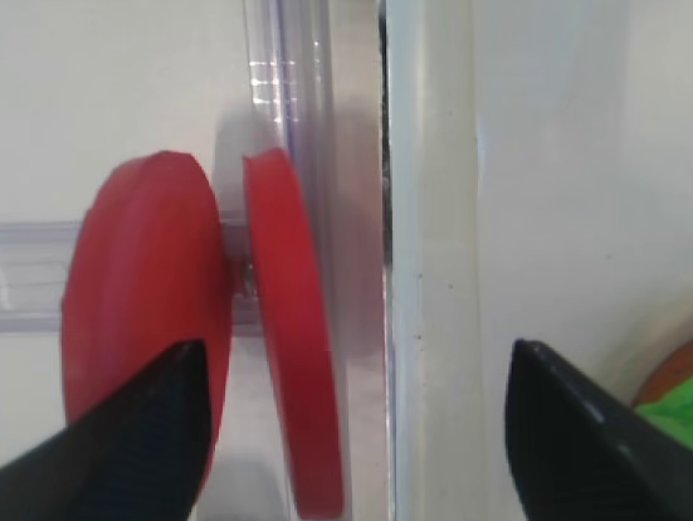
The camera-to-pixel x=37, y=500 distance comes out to 7 cm.
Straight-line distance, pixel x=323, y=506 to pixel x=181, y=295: 5 cm.
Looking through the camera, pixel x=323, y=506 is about 11 cm away.
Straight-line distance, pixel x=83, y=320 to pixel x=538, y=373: 7 cm.
